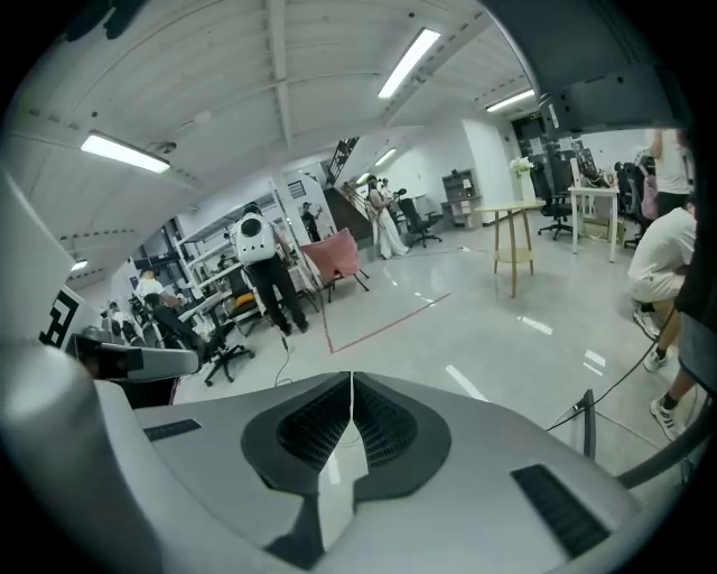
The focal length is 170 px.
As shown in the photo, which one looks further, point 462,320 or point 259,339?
point 259,339

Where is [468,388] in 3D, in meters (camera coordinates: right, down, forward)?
(0.563, 0.511, 0.684)

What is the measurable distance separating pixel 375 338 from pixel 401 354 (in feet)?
0.958

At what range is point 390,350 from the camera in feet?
3.740

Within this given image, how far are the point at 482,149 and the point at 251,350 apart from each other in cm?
532.0

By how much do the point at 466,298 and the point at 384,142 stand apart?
16.485ft

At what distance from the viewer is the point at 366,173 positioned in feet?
17.218

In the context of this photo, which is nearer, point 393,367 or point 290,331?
point 393,367

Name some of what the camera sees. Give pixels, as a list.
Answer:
- stand leg [587,417]

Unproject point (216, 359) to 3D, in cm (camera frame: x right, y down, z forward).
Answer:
(-161.0, 83.1, 152.1)

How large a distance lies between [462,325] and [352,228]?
5.173m

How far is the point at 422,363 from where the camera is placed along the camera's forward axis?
0.938m

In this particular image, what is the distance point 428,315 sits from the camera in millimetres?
1332

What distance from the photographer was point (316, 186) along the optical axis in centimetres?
447.9

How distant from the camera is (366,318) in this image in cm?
160.8

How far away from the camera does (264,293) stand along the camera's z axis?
153.9 cm

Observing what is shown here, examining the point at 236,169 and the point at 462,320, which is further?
the point at 236,169

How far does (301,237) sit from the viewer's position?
9.782 feet
